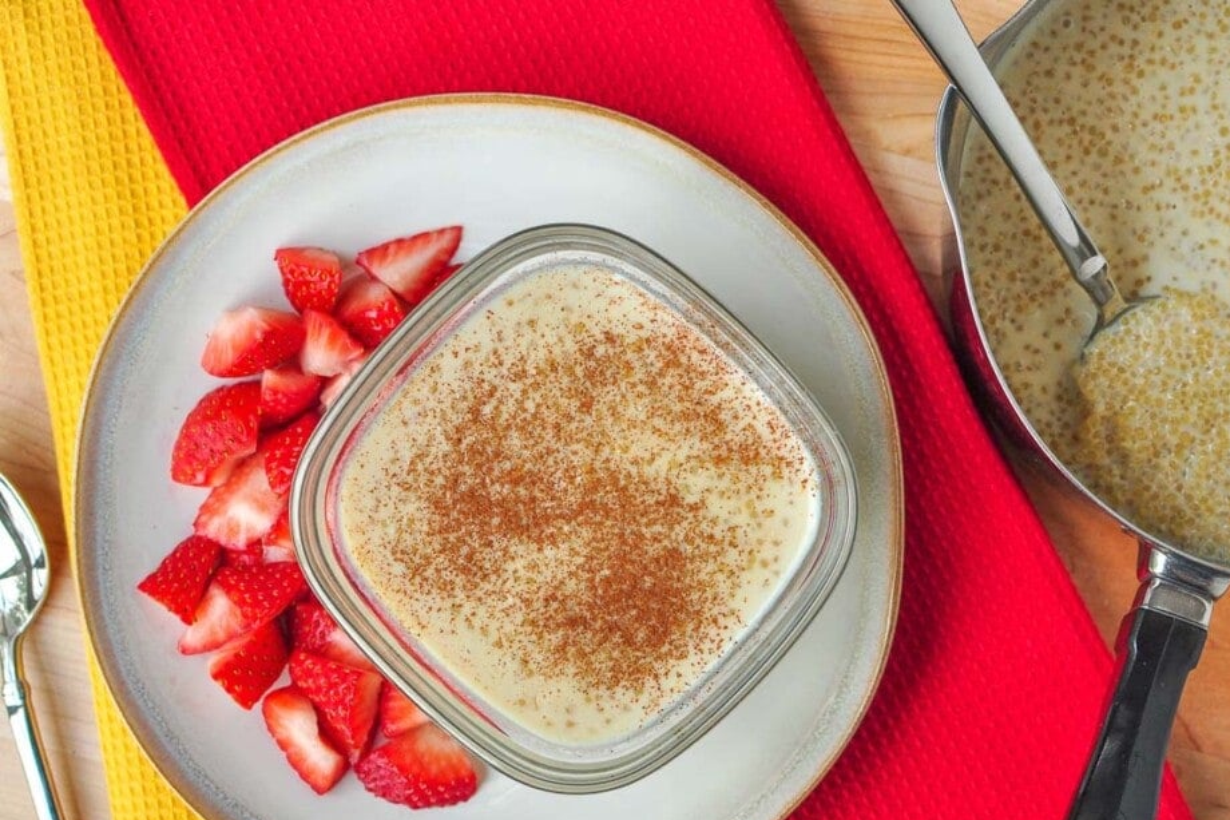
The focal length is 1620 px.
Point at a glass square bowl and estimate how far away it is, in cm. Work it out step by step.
Position in the image: (570, 598)
Opposite edges: (389, 340), (730, 705)
Size in pixels = √((730 - 389)² + (705 - 340)²) = 500 px
True size ≈ 12.5 cm
Depth = focal length × true size / size in pixels = 1620 × 12.5 / 500 = 40.5 cm
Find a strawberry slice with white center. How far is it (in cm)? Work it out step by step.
Position in the image: (241, 603)
Opposite edges: (177, 645), (298, 566)
Size in pixels = √((298 - 177)² + (645 - 566)²) = 145 px
True size ≈ 3.8 cm
Depth = focal length × true size / size in pixels = 1620 × 3.8 / 145 = 42.5 cm
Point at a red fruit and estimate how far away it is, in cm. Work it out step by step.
Position in the image: (419, 768)
Opposite edges: (356, 767), (473, 772)
Size in pixels = √((473 - 356)² + (772 - 767)²) = 117 px
True size ≈ 3.1 cm
Depth = focal length × true size / size in pixels = 1620 × 3.1 / 117 = 42.9 cm
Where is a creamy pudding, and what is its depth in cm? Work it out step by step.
Position in the image: (576, 503)
Opposite edges: (350, 450), (802, 557)
Size in pixels = √((802 - 350)² + (557 - 450)²) = 464 px
True size ≈ 11.7 cm
Depth = focal length × true size / size in pixels = 1620 × 11.7 / 464 = 40.8 cm
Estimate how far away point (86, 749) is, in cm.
44.7
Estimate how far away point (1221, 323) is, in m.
0.402
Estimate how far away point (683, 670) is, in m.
0.407
